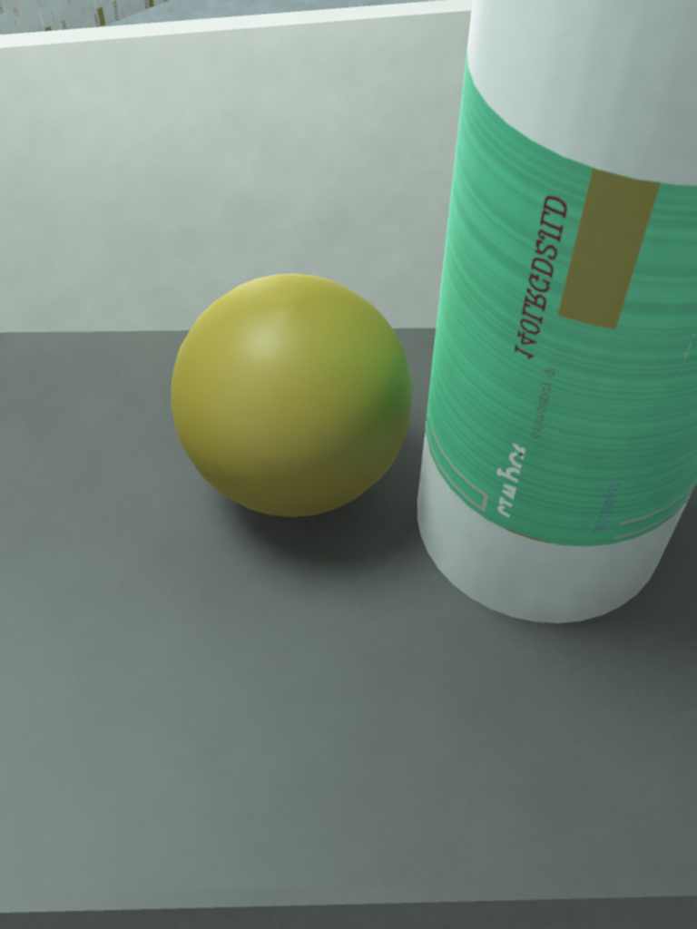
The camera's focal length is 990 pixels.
Input: Depth order question: does point (195, 429) come after point (198, 158) going away from the camera? True or false?
Output: false
Input: Taking depth into account, what's the distance between the ball at (291, 395) and point (593, 533) (centimeters)? Reply in plain English.
Output: In the real scene, the ball at (291, 395) and point (593, 533) are separated by 8.4 centimetres, point to point.
Input: For this image, determine the depth of the ball at (291, 395). Give it in centimeters. Reply in plain English.
Output: From the viewpoint of this photo, the ball at (291, 395) is 25.6 centimetres away.
Input: For point (462, 32) and point (7, 869), which is farther from the camera? Reply in plain English.
Output: Between point (462, 32) and point (7, 869), the greater distance from the camera belongs to point (462, 32).
Input: Camera-to-point (593, 533) range (centimeters)? Reply in plain English.
Output: The distance from the camera to point (593, 533) is 24.9 centimetres.
Input: Range to point (665, 675) (centimeters)? Reply in plain English.
Output: The camera sees point (665, 675) at a depth of 27.6 centimetres.
Input: From the camera's point of view, is point (432, 478) more than 52 centimetres away? True or false?
Output: false
